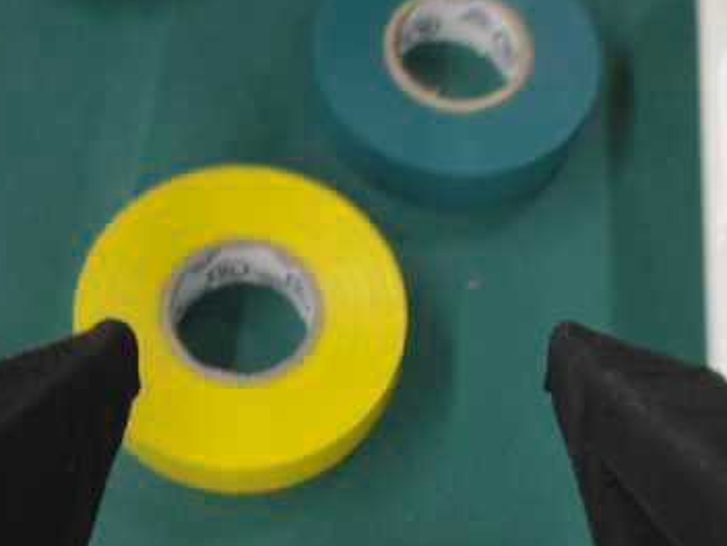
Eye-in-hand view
How far is pixel (564,493) from me, looking through this camera?

0.308 m

what depth is pixel (471,518) at

0.303 m

Find the depth of pixel (110,439).

0.154 m

Between pixel (688,7) and pixel (230,379), which is nearer the lens?

Pixel (230,379)

what depth is pixel (507,404) at

0.316 m

Give me the direct distance from pixel (110,439) to pixel (507,404).

0.174 m

